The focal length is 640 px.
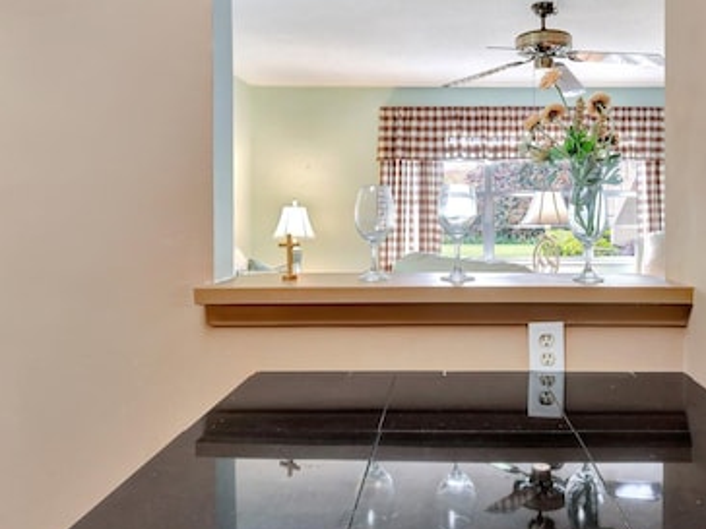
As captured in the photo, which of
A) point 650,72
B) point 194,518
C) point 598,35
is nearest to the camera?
point 194,518

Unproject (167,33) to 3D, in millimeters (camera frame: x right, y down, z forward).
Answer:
(-369, -472, 1336)

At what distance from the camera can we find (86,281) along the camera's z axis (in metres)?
1.40

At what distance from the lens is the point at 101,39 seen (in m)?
1.36

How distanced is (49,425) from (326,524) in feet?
3.21

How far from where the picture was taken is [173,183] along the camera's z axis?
1.35 metres

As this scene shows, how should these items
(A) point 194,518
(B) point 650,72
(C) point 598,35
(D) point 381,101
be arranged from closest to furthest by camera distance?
(A) point 194,518, (C) point 598,35, (B) point 650,72, (D) point 381,101

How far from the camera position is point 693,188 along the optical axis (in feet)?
3.85

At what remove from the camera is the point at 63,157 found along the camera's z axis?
4.55 feet

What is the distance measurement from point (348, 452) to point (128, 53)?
95 centimetres

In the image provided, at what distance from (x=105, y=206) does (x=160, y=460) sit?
2.22 feet

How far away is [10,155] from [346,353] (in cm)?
79

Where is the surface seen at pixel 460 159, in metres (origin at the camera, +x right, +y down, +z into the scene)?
(0.97, -0.94, 5.56)

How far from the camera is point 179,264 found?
4.49 ft

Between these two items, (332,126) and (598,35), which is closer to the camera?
(598,35)

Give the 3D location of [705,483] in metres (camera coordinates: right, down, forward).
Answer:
(0.41, 0.25, 0.70)

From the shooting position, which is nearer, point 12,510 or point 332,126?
point 12,510

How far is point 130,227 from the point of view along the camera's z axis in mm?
1377

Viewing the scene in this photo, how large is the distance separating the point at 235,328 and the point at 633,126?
5009mm

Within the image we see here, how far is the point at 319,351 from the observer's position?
1362 millimetres

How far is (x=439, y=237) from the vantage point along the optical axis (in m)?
5.67

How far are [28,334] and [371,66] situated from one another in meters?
3.81

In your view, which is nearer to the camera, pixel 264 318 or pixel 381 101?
pixel 264 318
